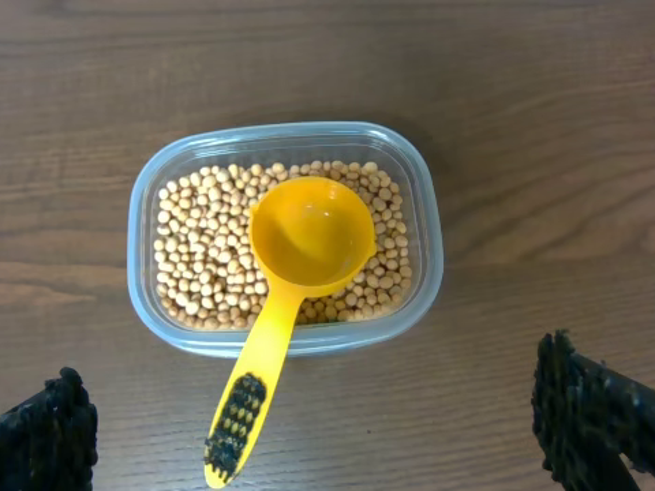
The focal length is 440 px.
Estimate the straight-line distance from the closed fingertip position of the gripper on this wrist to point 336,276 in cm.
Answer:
13.2

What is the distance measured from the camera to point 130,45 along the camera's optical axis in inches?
13.22

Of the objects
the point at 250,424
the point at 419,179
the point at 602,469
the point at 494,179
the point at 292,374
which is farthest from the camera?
the point at 494,179

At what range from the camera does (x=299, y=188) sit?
0.241 metres

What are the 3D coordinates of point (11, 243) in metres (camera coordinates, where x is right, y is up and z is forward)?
(-0.222, 0.001, 0.294)

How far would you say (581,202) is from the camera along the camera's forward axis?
12.27 inches

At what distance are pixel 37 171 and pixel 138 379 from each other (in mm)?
171

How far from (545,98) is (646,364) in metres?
0.190

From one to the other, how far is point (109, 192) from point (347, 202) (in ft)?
0.584

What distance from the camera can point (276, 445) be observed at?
268 mm

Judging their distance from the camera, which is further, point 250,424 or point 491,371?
point 491,371

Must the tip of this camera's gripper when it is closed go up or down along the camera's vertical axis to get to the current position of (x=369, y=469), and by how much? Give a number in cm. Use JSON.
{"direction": "down", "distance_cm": 10.0}

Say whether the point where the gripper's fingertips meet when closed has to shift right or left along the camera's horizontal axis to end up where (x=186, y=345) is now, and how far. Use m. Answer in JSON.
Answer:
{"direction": "left", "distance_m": 0.062}

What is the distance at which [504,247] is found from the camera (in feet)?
0.992

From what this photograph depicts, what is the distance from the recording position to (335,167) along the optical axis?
0.837ft

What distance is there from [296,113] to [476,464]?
259 millimetres

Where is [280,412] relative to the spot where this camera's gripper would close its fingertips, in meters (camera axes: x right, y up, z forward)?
(-0.023, -0.069, 0.178)

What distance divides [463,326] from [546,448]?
0.209 meters

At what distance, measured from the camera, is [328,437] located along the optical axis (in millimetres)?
270

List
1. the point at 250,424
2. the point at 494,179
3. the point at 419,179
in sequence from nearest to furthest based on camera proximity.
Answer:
the point at 250,424
the point at 419,179
the point at 494,179

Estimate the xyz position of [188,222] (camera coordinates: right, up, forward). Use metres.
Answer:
(-0.077, 0.013, 0.242)

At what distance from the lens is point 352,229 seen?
23.9 cm

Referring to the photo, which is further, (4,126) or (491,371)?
(4,126)

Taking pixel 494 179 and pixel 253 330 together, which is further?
pixel 494 179

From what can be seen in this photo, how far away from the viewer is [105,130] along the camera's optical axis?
1.041ft

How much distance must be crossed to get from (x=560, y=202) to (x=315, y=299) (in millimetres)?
188

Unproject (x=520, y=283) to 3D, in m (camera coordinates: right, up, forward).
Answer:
(0.125, -0.024, 0.297)
